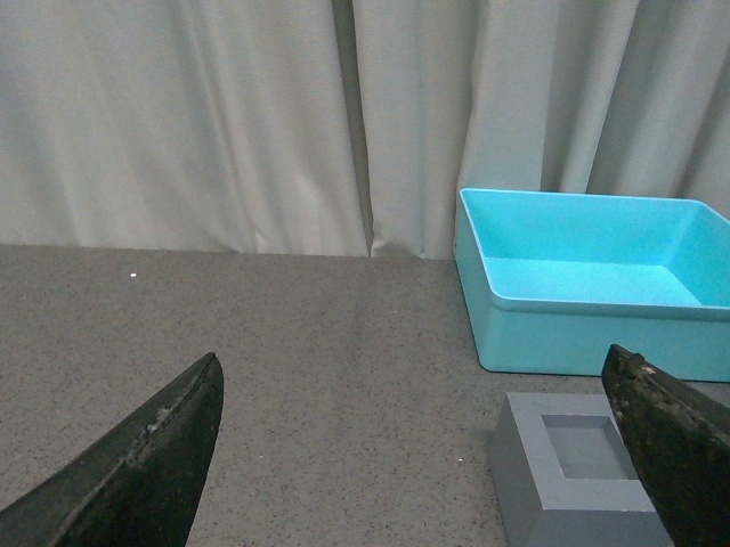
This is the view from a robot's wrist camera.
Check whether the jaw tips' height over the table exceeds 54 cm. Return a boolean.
False
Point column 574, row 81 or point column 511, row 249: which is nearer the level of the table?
Point column 511, row 249
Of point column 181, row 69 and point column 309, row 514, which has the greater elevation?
Point column 181, row 69
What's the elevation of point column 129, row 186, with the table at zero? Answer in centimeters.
About 9.4 cm
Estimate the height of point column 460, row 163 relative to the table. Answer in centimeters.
About 14.2 cm
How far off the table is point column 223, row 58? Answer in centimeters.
About 25.5 cm
